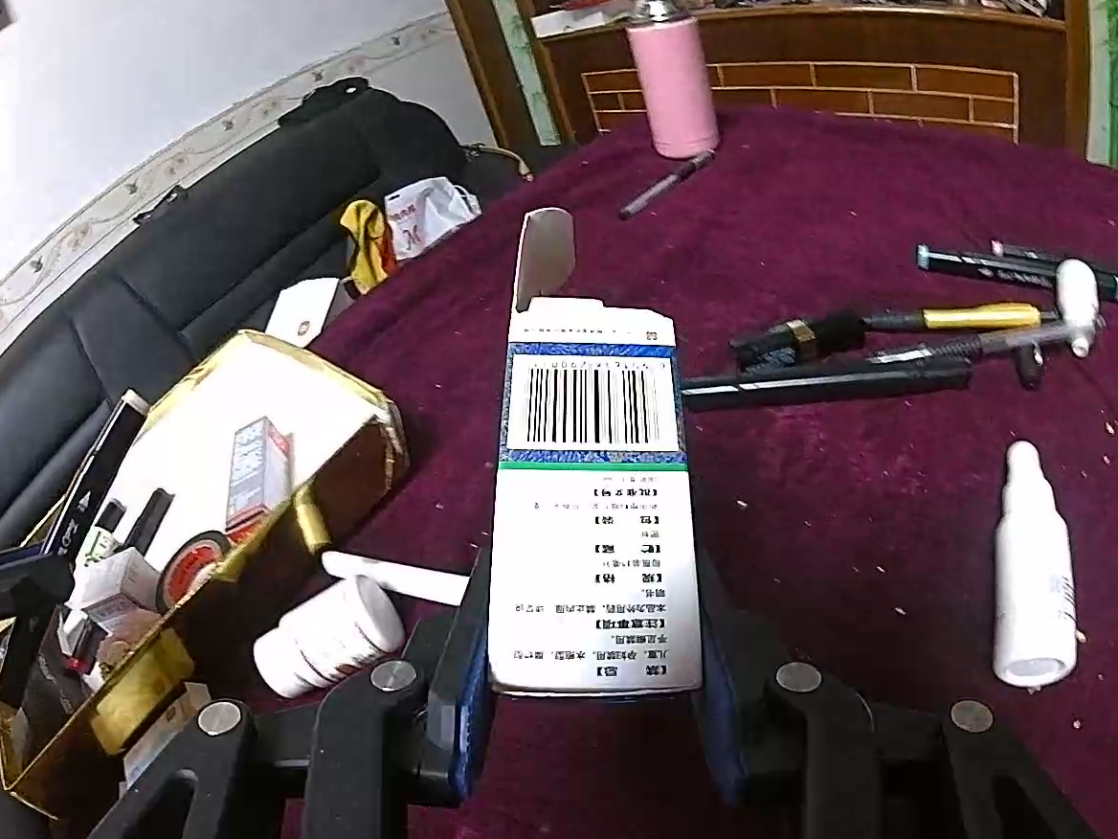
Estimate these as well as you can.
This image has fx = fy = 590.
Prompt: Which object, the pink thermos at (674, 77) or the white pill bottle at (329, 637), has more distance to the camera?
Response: pink thermos

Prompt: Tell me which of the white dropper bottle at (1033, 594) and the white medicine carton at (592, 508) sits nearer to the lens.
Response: white medicine carton

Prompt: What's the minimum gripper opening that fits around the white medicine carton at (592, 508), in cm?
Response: 3.4

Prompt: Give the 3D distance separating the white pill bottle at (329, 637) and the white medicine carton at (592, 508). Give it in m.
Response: 0.163

